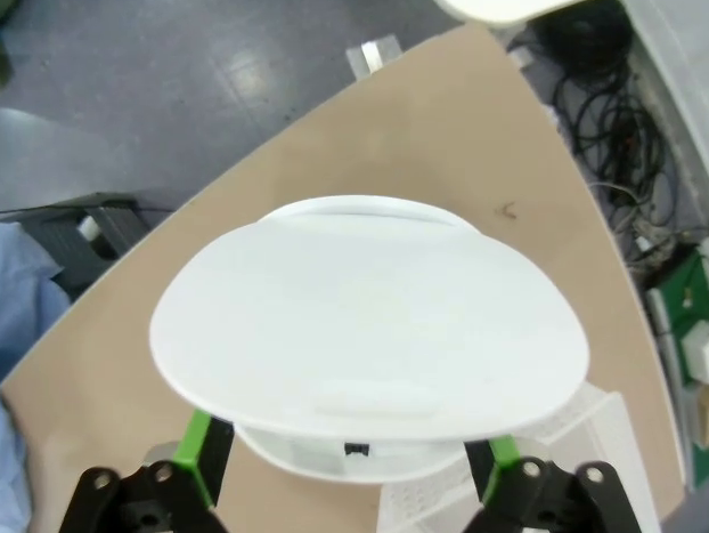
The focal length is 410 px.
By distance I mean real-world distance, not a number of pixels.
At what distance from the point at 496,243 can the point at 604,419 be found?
0.741ft

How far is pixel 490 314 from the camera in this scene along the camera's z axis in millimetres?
102

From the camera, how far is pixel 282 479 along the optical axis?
13.07 inches

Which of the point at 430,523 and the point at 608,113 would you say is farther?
the point at 608,113

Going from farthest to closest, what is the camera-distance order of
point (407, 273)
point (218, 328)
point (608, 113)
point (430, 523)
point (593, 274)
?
1. point (608, 113)
2. point (430, 523)
3. point (593, 274)
4. point (407, 273)
5. point (218, 328)

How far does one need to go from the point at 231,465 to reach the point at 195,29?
1289 mm

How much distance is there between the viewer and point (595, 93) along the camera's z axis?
1089 mm

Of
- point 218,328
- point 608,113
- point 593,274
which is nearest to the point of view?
point 218,328

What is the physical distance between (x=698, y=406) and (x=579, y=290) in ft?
4.152

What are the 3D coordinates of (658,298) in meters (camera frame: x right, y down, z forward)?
(0.921, 0.089, 1.016)

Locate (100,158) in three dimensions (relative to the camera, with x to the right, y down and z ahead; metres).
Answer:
(-0.847, -0.368, 1.174)

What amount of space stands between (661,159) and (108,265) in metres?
1.713

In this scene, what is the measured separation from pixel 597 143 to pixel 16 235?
1.510 meters

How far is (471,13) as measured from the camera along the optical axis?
27.8cm

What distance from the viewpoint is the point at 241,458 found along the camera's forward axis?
0.329 meters

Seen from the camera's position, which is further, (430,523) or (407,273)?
(430,523)

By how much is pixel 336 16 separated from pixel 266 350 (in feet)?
4.246

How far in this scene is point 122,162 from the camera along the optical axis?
117.8 centimetres

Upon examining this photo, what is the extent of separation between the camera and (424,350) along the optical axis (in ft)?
0.288

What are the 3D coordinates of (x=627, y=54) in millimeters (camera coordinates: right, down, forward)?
(898, -710, 1028)

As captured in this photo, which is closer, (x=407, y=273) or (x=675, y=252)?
(x=407, y=273)

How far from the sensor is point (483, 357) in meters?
0.087

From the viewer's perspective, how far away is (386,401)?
2.94 inches
